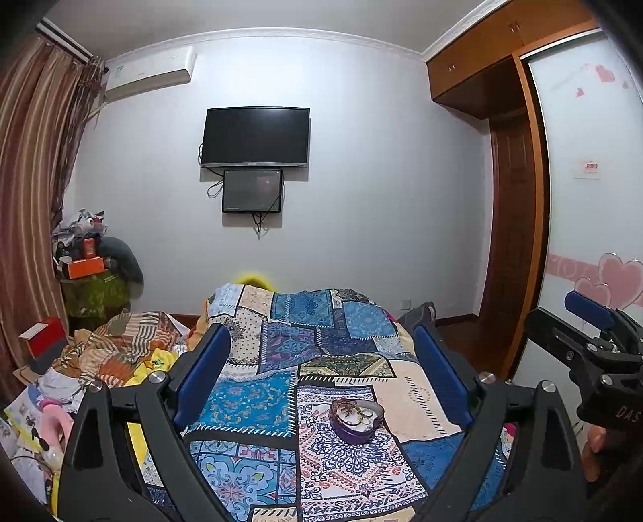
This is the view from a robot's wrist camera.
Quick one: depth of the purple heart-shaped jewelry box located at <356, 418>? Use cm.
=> 38 centimetres
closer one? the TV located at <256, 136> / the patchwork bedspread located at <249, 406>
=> the patchwork bedspread
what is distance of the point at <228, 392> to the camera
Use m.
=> 0.44 metres
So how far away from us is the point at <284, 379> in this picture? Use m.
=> 0.52 metres
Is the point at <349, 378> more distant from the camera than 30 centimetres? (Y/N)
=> Y
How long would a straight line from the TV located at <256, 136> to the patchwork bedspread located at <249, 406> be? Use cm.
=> 157 centimetres
